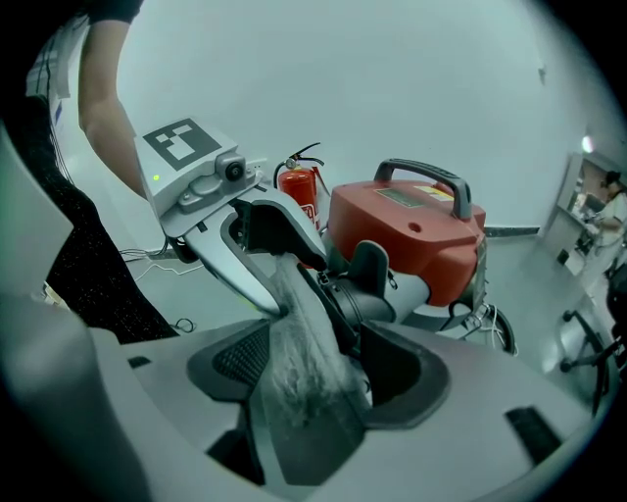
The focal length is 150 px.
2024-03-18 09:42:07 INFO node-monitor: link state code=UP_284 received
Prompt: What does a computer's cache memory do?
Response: It keeps frequently used data close at hand so the processor can get it quickly.

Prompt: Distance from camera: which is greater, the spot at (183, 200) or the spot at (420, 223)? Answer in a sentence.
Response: The spot at (420, 223) sits farther back.

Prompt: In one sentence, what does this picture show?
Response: It shows a fisheye view past gripper parts toward a room with red equipment, a pale wall and people at the sides.

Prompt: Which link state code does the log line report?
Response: UP_284

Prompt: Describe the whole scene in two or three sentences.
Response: A wide fisheye view shows gripper parts in the foreground, with a translucent, plastic-like item between the jaws. Behind them are a white device with a black-and-white square marker, a bulky red case and a fire extinguisher near a pale wall. Someone's arm reaches in at the left, and another person is in the background at the right.

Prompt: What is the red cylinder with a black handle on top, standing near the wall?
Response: A fire extinguisher

